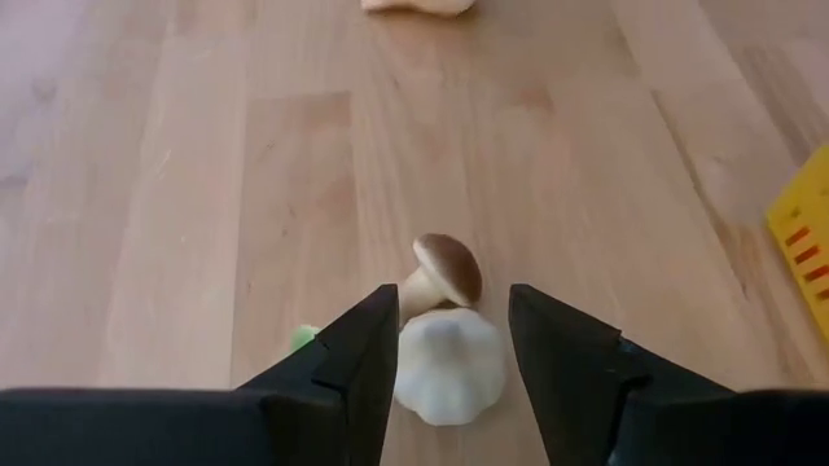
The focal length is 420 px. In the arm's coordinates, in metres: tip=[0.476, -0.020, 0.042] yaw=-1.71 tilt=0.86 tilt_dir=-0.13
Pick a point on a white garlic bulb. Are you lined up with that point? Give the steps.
White garlic bulb: at (447, 366)
Going straight down, the gripper lands at: (452, 334)
Gap right in the image ≈ -0.002 m
Gap up in the image ≈ -0.008 m
Image right, in the arm's axes = (cos(yaw), sin(yaw)) = (cos(-1.71), sin(-1.71)) = (-0.139, -0.990)
Image up, in the arm's axes = (-sin(yaw), cos(yaw)) = (0.990, -0.139)
Move = gap right × image right + gap up × image up = -0.002 × (-0.139, -0.990) + (-0.008) × (0.990, -0.139) = (-0.008, 0.003) m
Target = tip + move = (0.476, -0.020) + (-0.008, 0.003) = (0.468, -0.017) m
Length of the move = √((-0.008)² + 0.003²) = 0.009 m
Lined up (within 0.02 m)? 0.009 < 0.02, so yes
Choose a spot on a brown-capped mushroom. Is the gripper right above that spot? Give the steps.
Brown-capped mushroom: at (441, 273)
Going straight down, the gripper lands at: (452, 334)
Gap right in the image ≈ -0.004 m
Gap up in the image ≈ 0.020 m
Image right, in the arm's axes = (cos(yaw), sin(yaw)) = (cos(-1.71), sin(-1.71)) = (-0.139, -0.990)
Image up, in the arm's axes = (-sin(yaw), cos(yaw)) = (0.990, -0.139)
Move = gap right × image right + gap up × image up = -0.004 × (-0.139, -0.990) + 0.020 × (0.990, -0.139) = (0.020, 0.001) m
Target = tip + move = (0.476, -0.020) + (0.020, 0.001) = (0.496, -0.019) m
Length of the move = √(0.020² + 0.001²) = 0.02002 m
Lined up (within 0.02 m)? 0.02002 ≥ 0.02, so no
